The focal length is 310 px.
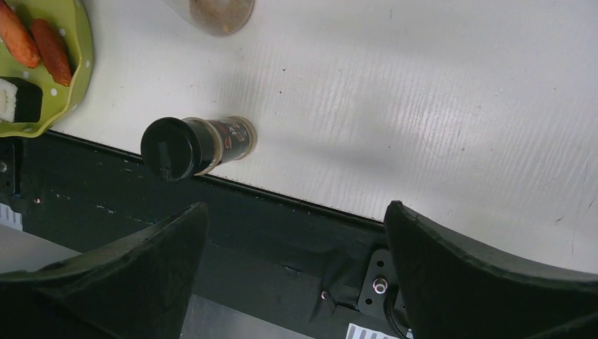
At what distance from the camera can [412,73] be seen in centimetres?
24.2

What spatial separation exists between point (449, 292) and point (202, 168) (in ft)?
0.516

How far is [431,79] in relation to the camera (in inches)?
9.45

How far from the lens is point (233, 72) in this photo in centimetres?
27.6

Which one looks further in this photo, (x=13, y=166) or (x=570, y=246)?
(x=13, y=166)

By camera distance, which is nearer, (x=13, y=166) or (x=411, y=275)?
(x=411, y=275)

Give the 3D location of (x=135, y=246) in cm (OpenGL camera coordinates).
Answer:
(-4.9, -2.2, -9.0)

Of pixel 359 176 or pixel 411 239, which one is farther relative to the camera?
pixel 359 176

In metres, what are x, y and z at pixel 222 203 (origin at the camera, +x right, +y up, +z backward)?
(-0.077, -0.031, -0.304)

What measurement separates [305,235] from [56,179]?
29.7 cm

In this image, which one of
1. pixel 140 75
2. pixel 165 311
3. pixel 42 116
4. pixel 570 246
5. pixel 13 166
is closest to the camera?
pixel 165 311

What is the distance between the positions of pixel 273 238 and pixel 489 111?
0.215 metres

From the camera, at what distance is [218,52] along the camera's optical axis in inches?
10.85

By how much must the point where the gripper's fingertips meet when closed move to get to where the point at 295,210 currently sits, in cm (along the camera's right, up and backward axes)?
(-0.3, -1.8, -13.9)

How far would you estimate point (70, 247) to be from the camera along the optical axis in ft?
1.183

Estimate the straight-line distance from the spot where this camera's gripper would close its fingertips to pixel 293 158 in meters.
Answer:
0.132

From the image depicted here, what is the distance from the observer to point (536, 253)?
0.805 ft

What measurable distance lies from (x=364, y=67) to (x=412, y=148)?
0.078 meters

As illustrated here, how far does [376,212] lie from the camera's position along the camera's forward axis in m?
0.269

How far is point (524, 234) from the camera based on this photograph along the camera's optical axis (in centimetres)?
24.5

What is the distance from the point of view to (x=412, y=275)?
4.55 inches

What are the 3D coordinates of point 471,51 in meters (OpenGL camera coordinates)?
(0.131, 0.092, -0.230)

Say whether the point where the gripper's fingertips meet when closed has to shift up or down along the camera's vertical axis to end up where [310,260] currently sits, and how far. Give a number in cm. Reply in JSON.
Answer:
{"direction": "down", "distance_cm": 6.7}

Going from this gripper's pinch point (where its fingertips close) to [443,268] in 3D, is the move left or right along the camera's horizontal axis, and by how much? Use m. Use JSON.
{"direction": "right", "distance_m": 0.045}

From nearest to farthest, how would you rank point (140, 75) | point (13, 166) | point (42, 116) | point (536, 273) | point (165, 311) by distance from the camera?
1. point (536, 273)
2. point (165, 311)
3. point (140, 75)
4. point (42, 116)
5. point (13, 166)

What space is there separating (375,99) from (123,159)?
264mm

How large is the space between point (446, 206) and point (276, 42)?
7.91 inches
